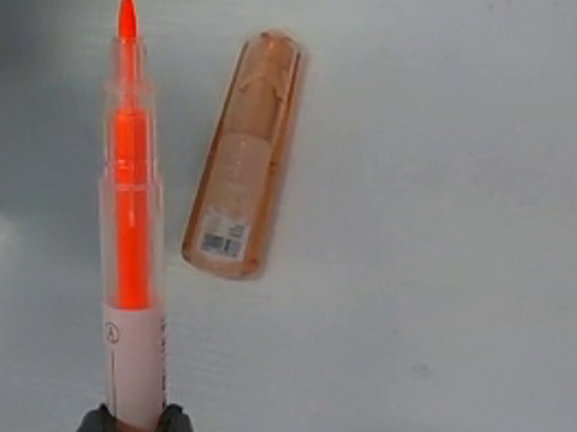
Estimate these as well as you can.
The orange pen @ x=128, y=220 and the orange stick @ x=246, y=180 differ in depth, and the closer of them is the orange pen.
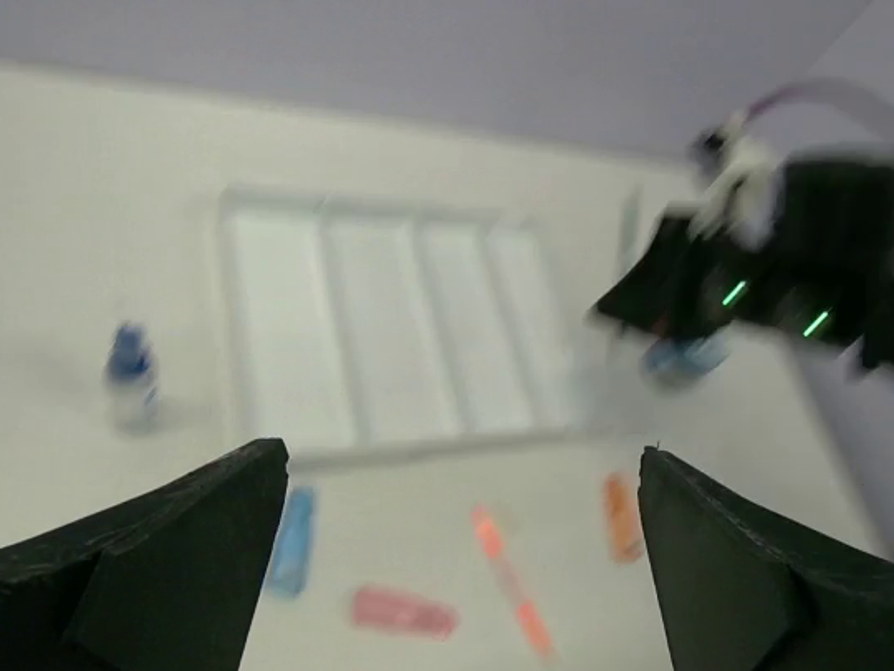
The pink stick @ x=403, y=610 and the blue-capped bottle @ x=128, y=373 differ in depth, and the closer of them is the blue-capped bottle.
